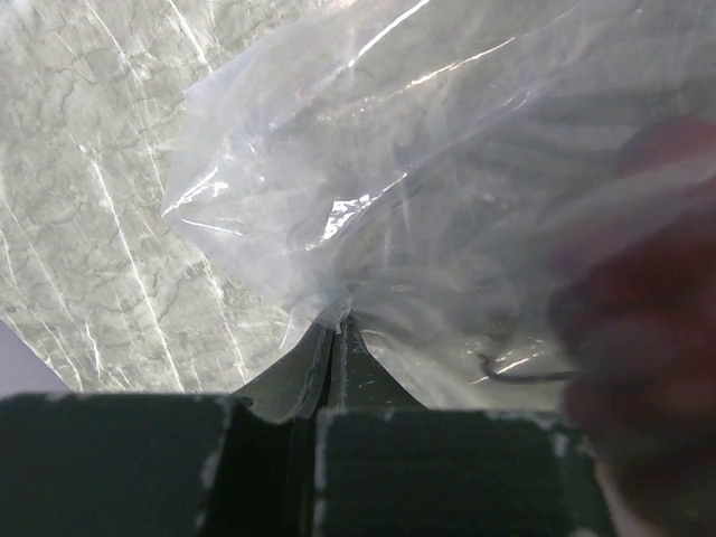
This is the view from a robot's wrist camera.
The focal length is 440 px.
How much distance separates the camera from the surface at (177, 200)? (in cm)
14.1 centimetres
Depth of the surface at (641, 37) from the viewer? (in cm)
8.4 centimetres
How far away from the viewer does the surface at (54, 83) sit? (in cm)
13.0 centimetres
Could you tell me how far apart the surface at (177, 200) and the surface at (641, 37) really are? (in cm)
12.9 centimetres
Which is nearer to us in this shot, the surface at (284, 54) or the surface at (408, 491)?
the surface at (408, 491)
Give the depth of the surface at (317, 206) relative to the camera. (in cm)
12.6 centimetres
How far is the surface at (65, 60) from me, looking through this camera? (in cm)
12.4 centimetres
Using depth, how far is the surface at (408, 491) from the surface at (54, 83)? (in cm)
15.5 centimetres
